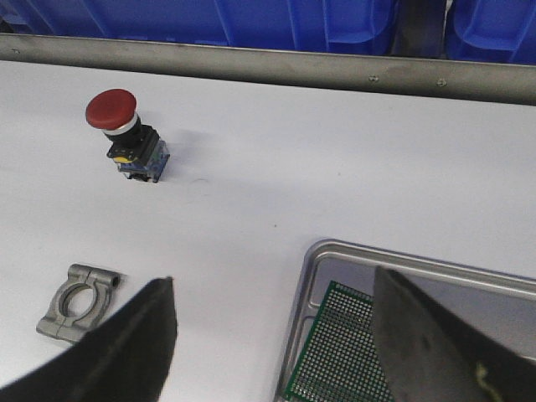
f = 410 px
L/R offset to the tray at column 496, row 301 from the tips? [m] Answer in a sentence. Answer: Taken left-right from the claw, the tray at column 496, row 301 is located 0.140 m to the right.
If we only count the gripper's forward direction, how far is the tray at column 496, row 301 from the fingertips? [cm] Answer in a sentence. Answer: Along the gripper's pointing direction, the tray at column 496, row 301 lies ahead of the fingertips by 12.2 cm.
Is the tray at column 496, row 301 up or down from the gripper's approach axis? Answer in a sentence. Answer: In the gripper's frame, the vertical direction toward the tray at column 496, row 301 is down.
